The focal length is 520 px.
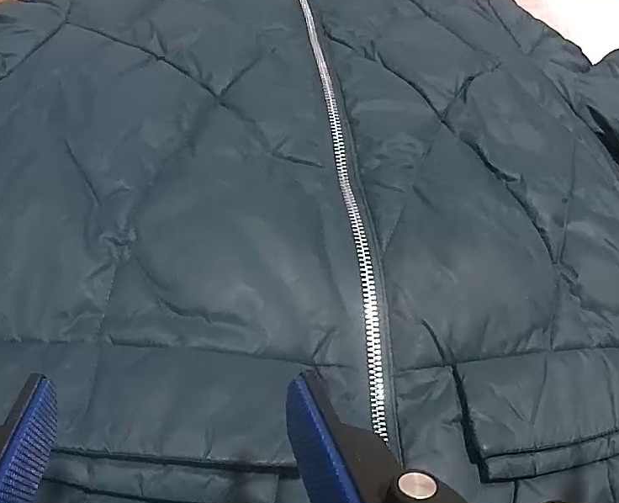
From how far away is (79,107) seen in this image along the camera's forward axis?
25.4cm

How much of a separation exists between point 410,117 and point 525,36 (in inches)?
7.49

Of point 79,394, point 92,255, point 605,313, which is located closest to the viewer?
point 79,394

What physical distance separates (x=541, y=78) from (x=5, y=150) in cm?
37.0

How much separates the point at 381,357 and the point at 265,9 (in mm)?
262

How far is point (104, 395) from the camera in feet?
0.571

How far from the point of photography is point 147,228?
21.8 cm

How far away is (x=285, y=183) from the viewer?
254 mm

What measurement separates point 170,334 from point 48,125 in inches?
5.37

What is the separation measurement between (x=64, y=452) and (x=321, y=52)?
0.284 m

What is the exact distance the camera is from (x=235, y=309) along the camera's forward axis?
206 mm

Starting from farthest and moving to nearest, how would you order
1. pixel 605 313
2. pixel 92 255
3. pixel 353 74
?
pixel 353 74 > pixel 605 313 > pixel 92 255

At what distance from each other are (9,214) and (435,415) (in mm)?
211

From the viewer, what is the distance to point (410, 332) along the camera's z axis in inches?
8.99

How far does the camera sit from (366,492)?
81 millimetres

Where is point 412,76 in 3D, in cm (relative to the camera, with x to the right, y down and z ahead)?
(7.2, -11.3, 32.7)

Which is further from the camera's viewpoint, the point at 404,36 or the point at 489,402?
the point at 404,36

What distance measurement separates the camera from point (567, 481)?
0.208 m

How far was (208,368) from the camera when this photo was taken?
0.188 metres

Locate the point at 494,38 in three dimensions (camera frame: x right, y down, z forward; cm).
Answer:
(15.8, -16.7, 38.0)

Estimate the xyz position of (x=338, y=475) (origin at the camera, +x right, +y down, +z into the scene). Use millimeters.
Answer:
(7, 38, 85)

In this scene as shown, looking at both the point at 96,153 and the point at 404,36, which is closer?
the point at 96,153

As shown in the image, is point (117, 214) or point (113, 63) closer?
point (117, 214)
